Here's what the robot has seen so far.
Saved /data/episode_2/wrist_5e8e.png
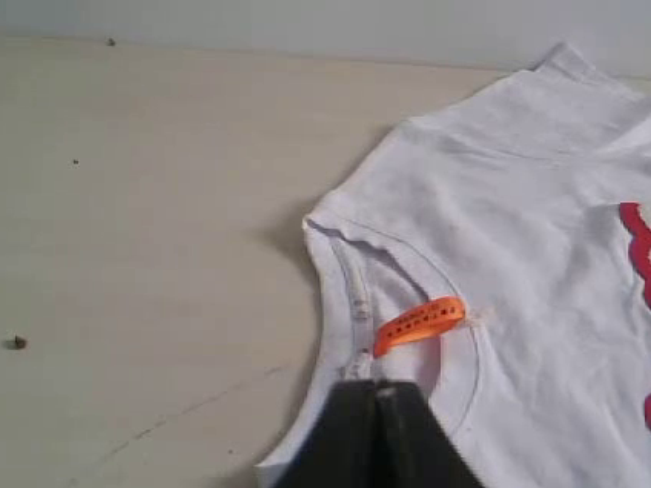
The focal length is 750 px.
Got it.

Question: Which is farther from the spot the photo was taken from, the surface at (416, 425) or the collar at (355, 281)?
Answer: the collar at (355, 281)

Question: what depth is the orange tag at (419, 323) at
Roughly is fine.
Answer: 367 mm

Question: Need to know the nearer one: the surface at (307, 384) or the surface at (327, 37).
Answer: the surface at (307, 384)

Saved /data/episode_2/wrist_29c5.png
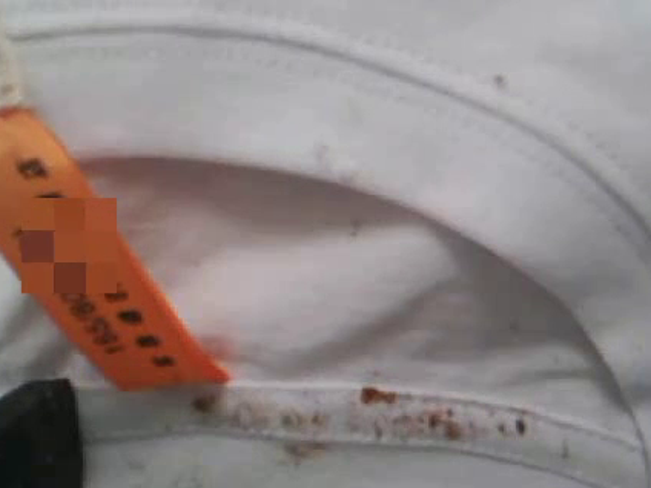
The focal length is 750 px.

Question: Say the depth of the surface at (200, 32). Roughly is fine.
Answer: 108 mm

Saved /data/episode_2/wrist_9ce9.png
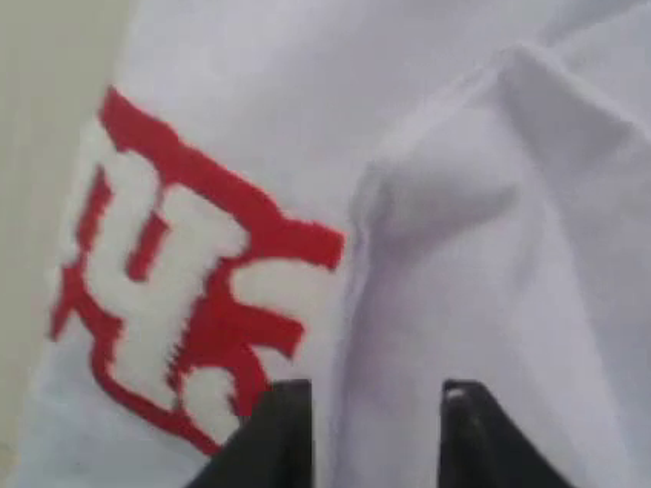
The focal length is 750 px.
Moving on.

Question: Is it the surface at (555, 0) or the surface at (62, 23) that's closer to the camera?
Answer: the surface at (555, 0)

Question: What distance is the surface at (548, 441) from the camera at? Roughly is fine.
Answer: 162 mm

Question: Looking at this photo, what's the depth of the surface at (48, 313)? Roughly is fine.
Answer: 289 mm

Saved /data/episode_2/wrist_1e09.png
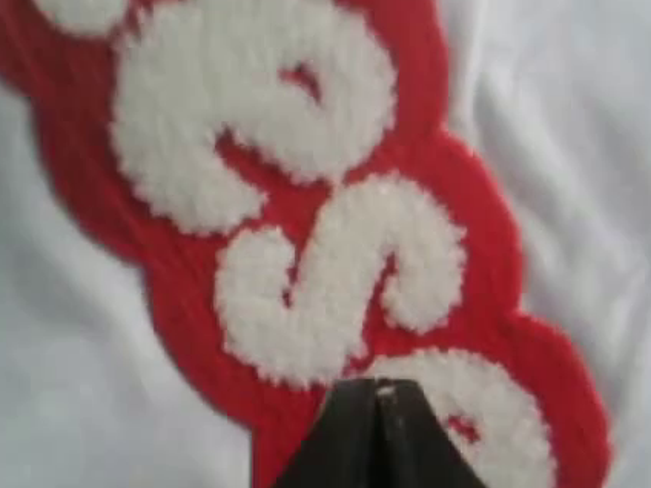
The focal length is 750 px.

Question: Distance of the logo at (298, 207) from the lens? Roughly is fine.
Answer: 160 mm

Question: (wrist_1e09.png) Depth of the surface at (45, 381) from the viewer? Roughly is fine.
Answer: 157 mm

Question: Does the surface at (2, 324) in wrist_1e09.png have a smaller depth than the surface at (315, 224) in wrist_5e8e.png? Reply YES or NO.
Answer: YES

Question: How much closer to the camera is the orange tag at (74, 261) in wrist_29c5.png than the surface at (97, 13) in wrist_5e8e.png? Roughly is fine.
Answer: 555 mm

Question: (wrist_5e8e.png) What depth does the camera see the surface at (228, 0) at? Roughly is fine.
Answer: 640 mm

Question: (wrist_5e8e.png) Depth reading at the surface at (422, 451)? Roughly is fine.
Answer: 91 mm

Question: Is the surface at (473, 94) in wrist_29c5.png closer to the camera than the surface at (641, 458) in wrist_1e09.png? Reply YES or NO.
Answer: YES

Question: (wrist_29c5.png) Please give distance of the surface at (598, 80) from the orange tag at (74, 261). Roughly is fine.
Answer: 78 mm

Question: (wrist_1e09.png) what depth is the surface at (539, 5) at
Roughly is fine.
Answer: 159 mm

